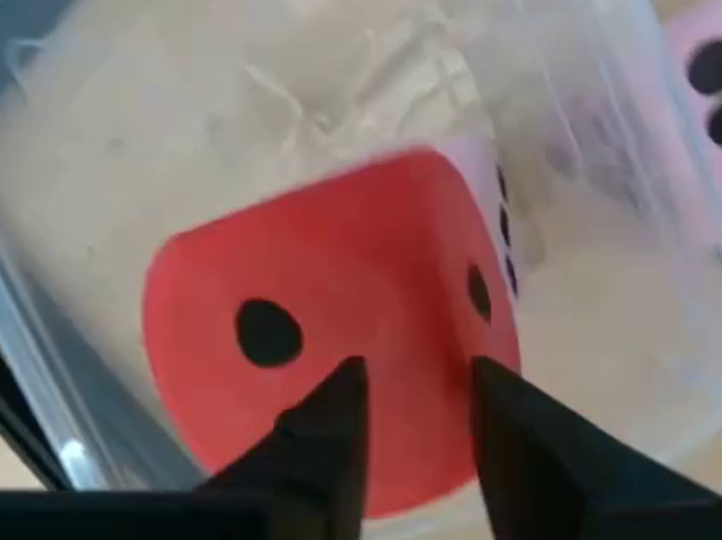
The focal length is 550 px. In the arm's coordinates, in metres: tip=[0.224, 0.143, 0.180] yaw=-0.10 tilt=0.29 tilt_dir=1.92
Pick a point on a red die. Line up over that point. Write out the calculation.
Red die: pixel (304, 315)
Going straight down, the gripper lands at: (410, 381)
Gap right in the image ≈ -0.022 m
Gap up in the image ≈ 0.013 m
Image right, in the arm's axes = (cos(yaw), sin(yaw)) = (cos(-0.10), sin(-0.10)) = (0.995, -0.100)
Image up, in the arm's axes = (-sin(yaw), cos(yaw)) = (0.100, 0.995)
Move = gap right × image right + gap up × image up = -0.022 × (0.995, -0.100) + 0.013 × (0.100, 0.995) = (-0.021, 0.015) m
Target = tip + move = (0.224, 0.143) + (-0.021, 0.015) = (0.203, 0.158) m
Length of the move = √((-0.021)² + 0.015²) = 0.026 m
Already lined up (within 0.02 m)? 0.026 ≥ 0.02, so no
